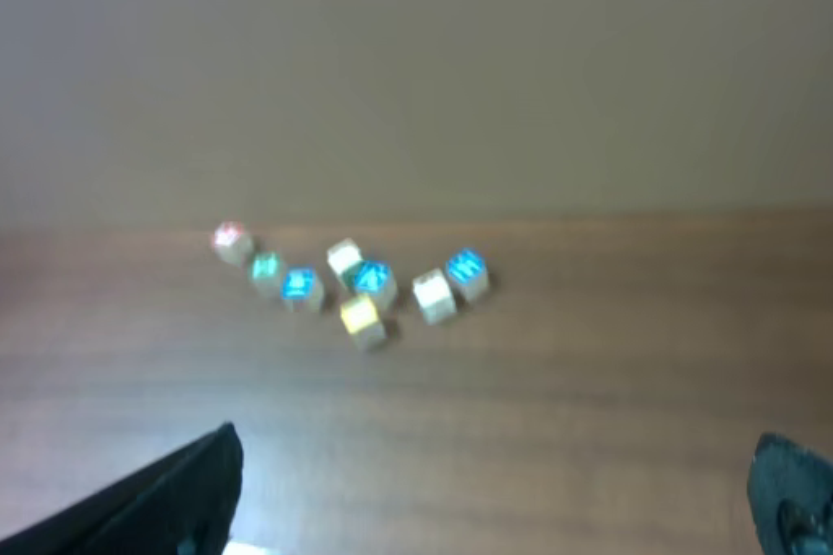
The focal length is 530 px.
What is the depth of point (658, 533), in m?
0.365
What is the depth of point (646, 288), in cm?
51.3
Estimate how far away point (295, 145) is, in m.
0.573
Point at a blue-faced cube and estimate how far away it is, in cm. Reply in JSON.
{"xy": [466, 266], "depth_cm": 52.5}
